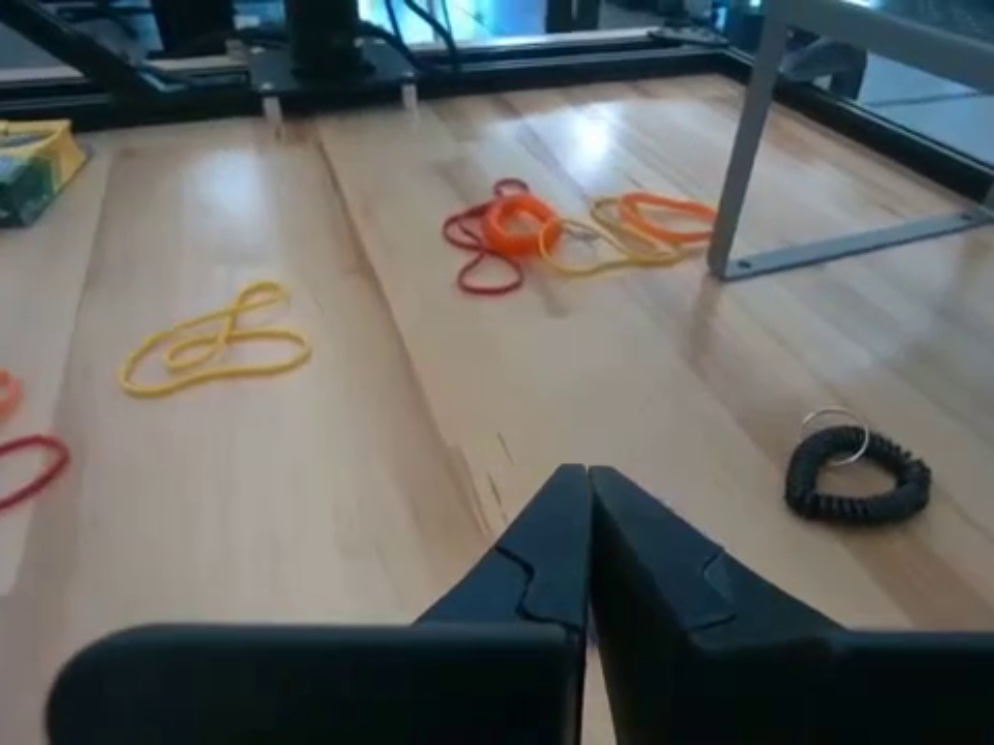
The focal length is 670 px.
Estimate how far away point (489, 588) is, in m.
0.065
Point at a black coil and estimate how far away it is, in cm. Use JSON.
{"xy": [885, 508], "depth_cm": 22.4}
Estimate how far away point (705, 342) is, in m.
0.308
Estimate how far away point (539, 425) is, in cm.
26.2
